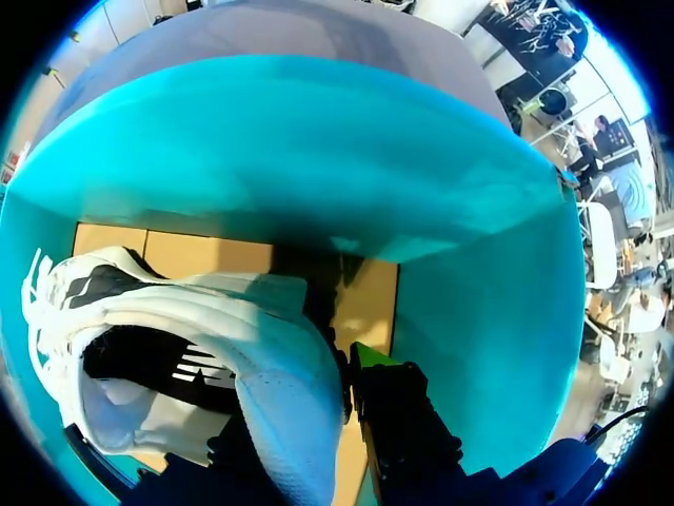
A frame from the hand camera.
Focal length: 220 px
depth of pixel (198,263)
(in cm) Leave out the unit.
14.4

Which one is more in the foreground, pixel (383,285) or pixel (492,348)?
pixel (492,348)

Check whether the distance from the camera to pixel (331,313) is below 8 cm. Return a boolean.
False

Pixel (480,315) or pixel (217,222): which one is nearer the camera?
pixel (480,315)

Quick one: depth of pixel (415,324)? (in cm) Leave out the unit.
13.0

